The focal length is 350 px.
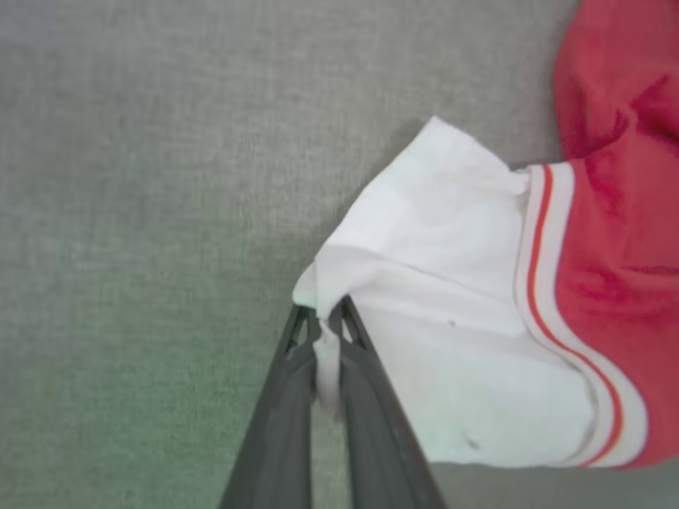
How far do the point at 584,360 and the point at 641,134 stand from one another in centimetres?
12.1

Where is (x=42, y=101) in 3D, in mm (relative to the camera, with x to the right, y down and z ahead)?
(-101, -52, 110)

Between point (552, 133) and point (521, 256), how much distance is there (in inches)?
2.30

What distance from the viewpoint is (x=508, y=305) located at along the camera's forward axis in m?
0.149

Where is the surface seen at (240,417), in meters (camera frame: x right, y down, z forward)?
(-0.037, 0.060, 0.127)

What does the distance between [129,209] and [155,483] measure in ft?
0.324

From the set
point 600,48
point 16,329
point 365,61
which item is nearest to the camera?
point 16,329

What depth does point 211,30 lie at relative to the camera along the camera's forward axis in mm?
123

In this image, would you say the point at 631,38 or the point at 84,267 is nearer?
the point at 84,267

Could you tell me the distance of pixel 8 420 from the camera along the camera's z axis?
109 millimetres

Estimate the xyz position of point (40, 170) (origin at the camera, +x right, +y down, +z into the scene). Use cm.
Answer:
(-10.0, -2.8, 10.9)

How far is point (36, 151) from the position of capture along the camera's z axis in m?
0.109

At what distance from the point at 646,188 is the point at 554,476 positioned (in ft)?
0.490

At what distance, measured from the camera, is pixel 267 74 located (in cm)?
12.7

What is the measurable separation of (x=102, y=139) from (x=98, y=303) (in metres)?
0.056

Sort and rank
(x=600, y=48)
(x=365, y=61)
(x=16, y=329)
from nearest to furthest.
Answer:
(x=16, y=329) → (x=365, y=61) → (x=600, y=48)

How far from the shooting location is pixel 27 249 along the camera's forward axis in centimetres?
10.8

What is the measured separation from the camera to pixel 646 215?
0.176 m

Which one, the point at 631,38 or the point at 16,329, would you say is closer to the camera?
the point at 16,329

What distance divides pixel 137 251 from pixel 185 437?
69 millimetres

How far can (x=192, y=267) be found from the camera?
119 millimetres

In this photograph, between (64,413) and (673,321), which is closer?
(64,413)

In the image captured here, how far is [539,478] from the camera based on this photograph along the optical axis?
0.162 metres
